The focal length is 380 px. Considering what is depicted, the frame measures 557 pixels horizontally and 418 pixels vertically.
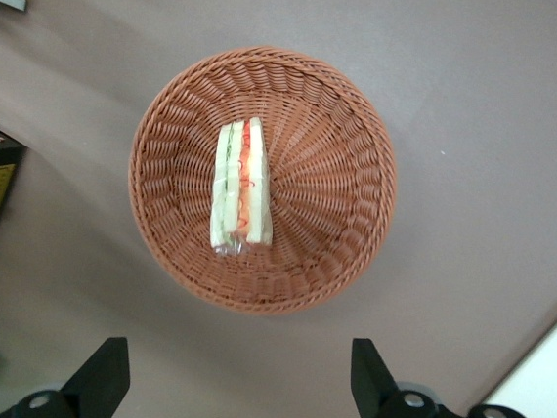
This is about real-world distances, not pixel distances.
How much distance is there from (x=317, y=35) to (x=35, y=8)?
328mm

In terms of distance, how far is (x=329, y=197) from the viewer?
0.447 m

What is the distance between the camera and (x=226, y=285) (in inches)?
18.12

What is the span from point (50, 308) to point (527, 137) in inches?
25.83

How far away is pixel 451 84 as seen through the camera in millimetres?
422

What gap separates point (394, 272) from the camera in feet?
1.569

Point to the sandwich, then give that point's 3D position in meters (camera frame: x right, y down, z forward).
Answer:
(240, 188), at (-0.037, -0.020, 0.373)

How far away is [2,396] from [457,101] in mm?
774

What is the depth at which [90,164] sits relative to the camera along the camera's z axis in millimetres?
480

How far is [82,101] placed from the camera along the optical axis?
46.1cm

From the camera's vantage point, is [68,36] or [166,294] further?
[166,294]

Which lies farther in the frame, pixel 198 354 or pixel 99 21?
pixel 198 354

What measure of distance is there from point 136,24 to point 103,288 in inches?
13.51

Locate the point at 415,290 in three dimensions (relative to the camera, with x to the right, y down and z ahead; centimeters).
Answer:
(17.5, 10.4, 48.1)

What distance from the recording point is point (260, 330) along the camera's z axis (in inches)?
20.23

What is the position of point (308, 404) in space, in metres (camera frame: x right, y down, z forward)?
(0.043, 0.282, 0.535)

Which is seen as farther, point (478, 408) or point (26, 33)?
point (26, 33)

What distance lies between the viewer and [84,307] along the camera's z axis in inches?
20.84

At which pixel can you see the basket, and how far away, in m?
(347, 207), 0.452 m
